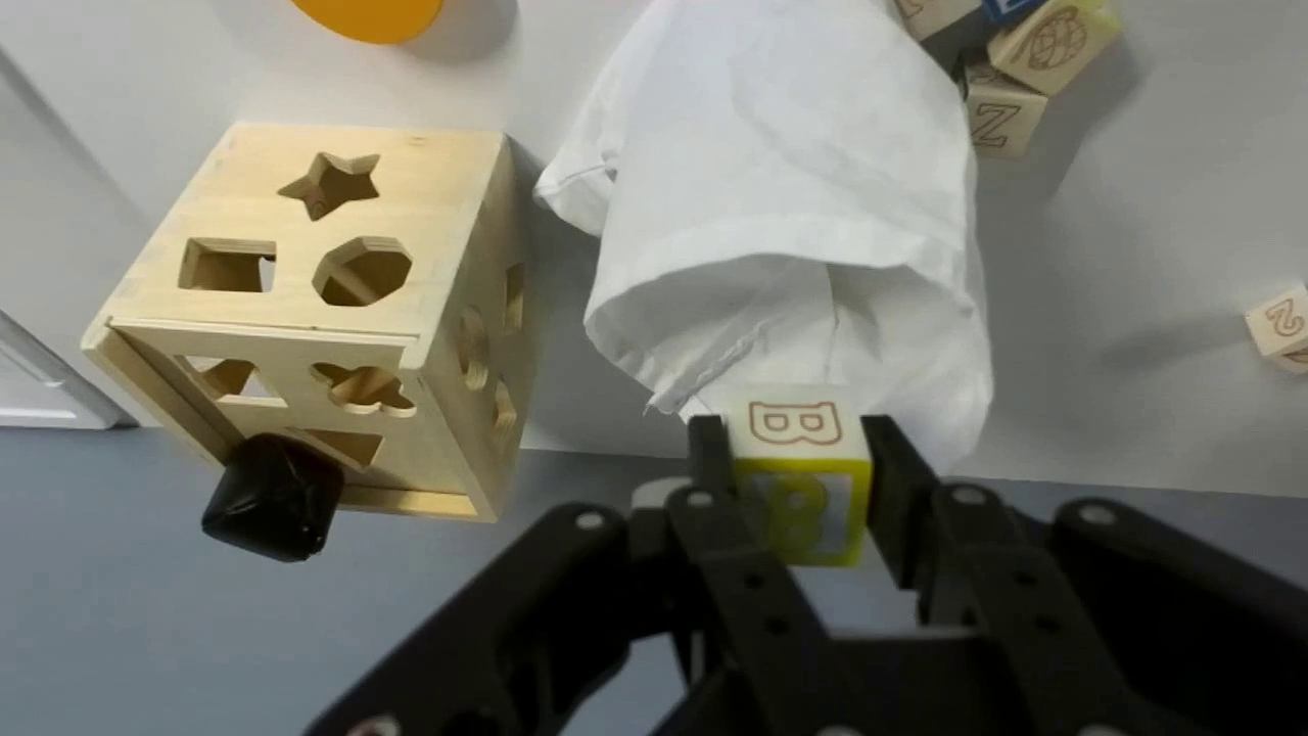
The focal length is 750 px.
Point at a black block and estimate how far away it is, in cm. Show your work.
Location: (273, 499)
Endpoints: (255, 553), (298, 437)
Apparent size = sqrt((298 - 255)^2 + (553 - 437)^2) = 124 px
Physical size ≈ 5.6 cm
Depth = focal length * physical size / apparent size = 750 * 5.6 / 124 = 33.9 cm
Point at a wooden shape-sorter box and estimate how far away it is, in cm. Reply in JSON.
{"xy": [294, 320], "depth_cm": 29.2}
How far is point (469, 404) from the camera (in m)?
0.342
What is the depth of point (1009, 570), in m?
0.098
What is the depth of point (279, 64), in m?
0.347
